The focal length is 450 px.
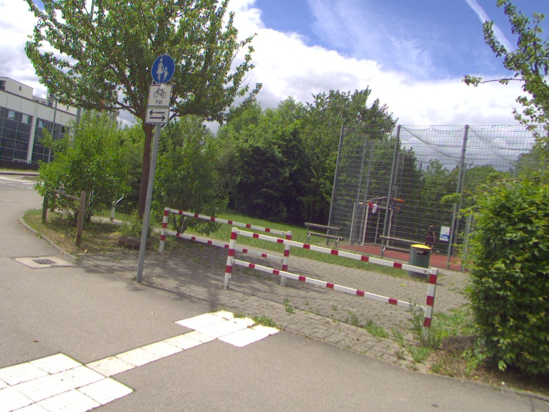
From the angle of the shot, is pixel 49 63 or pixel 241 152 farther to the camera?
pixel 241 152

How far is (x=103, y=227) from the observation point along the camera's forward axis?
10.6 m

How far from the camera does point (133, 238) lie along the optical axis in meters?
9.04

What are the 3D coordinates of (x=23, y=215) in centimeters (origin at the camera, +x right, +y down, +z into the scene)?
(-661, 23, 1121)

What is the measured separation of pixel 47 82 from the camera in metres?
8.50

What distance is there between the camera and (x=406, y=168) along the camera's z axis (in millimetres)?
26436

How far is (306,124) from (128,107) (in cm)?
2723

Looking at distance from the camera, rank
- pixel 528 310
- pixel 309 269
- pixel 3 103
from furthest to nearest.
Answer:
pixel 3 103 > pixel 309 269 > pixel 528 310

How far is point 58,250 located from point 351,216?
20.3 m

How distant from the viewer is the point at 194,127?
28.2m

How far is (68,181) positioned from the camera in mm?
9946

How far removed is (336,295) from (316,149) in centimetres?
2118

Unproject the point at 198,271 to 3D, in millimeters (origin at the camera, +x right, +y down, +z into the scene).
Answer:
(-1361, 1116, 7838)

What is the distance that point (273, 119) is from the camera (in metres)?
36.6

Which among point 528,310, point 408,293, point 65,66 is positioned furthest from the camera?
point 408,293

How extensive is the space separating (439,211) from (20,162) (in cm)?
4552

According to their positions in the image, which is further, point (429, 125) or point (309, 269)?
point (429, 125)

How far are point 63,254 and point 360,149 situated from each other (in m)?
22.0

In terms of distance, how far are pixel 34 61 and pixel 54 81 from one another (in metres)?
1.71

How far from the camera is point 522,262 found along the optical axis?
445 cm

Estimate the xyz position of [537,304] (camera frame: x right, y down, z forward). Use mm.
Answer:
(2437, 885, 4383)

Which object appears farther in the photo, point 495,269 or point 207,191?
point 207,191

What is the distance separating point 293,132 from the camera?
29.1m
